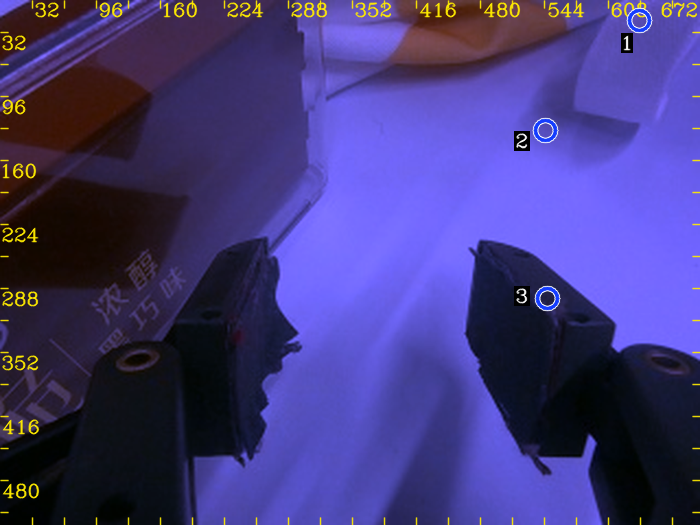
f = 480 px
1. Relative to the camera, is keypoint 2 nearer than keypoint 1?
No.
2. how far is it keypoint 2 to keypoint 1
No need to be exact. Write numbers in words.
Four centimetres.
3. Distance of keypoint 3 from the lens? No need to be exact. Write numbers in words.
Seven centimetres.
